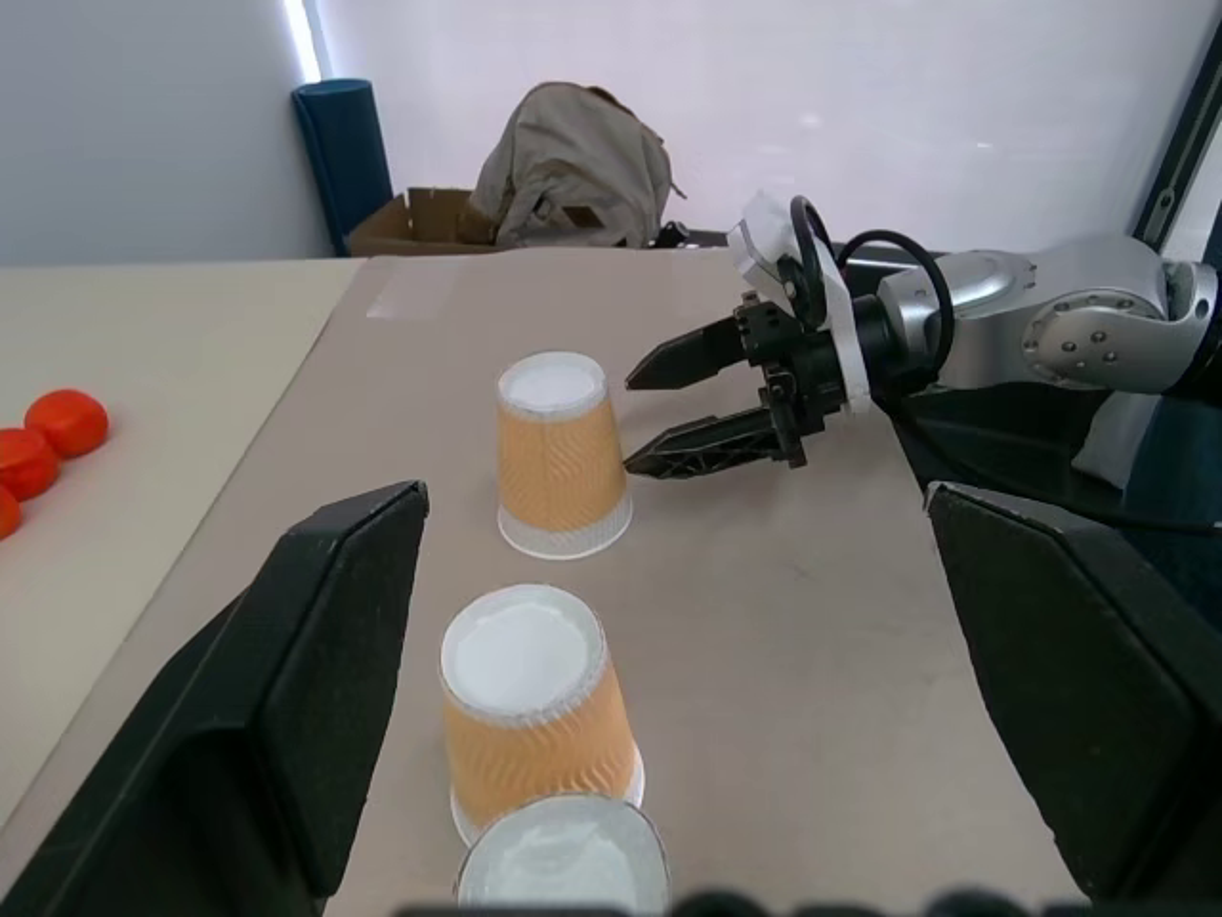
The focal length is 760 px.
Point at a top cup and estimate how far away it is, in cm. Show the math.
Location: (566, 505)
Edges: (565, 352), (565, 558)
Span in pixels = 558 - 352 = 206 px
Real span: about 10.0 cm
Distance = focal length * real span / span in pixels = 760 * 10.0 / 206 = 36.9 cm
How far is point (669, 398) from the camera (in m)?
0.459
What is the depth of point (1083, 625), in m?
0.070
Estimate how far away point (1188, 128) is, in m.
1.169
